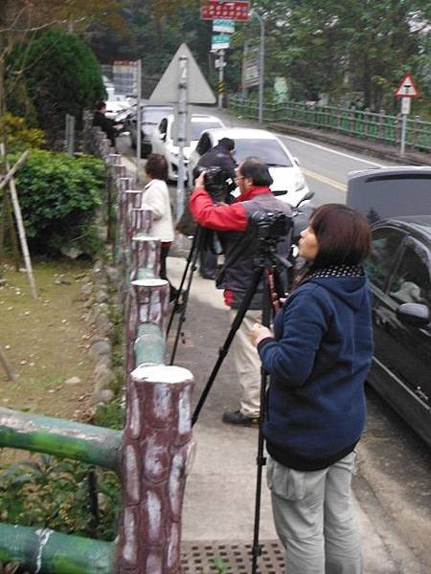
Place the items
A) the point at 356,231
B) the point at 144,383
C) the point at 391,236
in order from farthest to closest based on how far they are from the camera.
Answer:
the point at 391,236, the point at 356,231, the point at 144,383

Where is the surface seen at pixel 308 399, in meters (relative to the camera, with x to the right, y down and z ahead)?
(0.33, 0.39, 2.99)

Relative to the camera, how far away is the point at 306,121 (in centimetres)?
3703

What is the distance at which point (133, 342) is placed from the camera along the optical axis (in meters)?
3.59

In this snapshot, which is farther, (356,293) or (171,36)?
(171,36)

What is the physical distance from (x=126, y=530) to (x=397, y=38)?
33.1 metres

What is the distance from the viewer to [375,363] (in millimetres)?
6082

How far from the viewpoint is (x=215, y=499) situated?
4.56m

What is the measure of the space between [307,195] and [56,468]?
10.3 m

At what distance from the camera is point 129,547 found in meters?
2.25

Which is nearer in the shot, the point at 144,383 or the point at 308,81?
the point at 144,383

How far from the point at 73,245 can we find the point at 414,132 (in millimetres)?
19141

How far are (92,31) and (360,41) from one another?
10352mm

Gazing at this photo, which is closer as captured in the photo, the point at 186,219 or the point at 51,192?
the point at 186,219

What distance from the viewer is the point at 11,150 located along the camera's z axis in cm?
1097

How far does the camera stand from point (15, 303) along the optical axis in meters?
8.38

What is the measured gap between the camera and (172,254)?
36.3 ft

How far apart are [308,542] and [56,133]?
496 inches

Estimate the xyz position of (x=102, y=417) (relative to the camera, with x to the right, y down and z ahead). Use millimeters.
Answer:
(-644, 742, 4832)

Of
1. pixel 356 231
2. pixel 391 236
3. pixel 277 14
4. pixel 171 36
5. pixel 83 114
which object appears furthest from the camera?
pixel 171 36

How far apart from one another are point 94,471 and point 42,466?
0.39 metres

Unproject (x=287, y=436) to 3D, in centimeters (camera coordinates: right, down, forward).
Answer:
(26, 53, 303)

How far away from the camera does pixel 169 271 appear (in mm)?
10125
